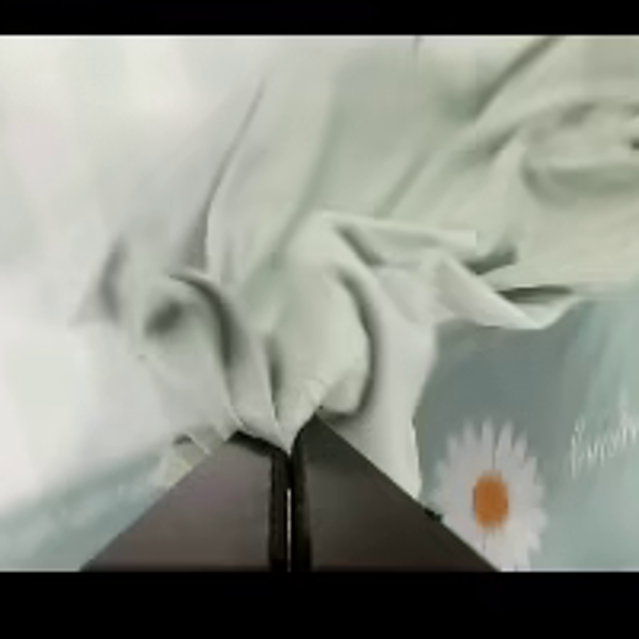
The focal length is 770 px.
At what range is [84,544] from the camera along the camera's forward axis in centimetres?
44.6

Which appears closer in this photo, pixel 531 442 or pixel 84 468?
pixel 84 468

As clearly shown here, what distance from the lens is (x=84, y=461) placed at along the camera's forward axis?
450mm

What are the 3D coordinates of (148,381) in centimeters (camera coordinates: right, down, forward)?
(-10.6, 3.9, 47.3)

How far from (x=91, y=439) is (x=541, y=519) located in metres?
0.371

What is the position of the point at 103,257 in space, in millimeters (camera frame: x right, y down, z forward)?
(-130, -38, 460)

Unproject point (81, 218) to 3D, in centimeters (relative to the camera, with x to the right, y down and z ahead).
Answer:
(-14.2, -6.0, 45.3)

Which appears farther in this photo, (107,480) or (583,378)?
(583,378)

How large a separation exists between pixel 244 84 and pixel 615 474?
456 mm

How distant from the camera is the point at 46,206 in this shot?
44.2 cm

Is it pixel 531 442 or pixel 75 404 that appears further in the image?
pixel 531 442

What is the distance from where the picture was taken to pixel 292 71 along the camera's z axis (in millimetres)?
523

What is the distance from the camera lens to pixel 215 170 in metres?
0.497

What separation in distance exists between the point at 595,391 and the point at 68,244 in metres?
0.456

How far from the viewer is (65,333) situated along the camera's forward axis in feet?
1.468

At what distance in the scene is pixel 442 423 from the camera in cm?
58.7

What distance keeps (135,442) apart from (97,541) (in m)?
0.061

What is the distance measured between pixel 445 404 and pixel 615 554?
0.719 feet

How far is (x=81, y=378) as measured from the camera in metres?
0.452

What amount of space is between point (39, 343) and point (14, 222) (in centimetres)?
7.1

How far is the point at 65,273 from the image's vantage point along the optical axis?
0.448 m
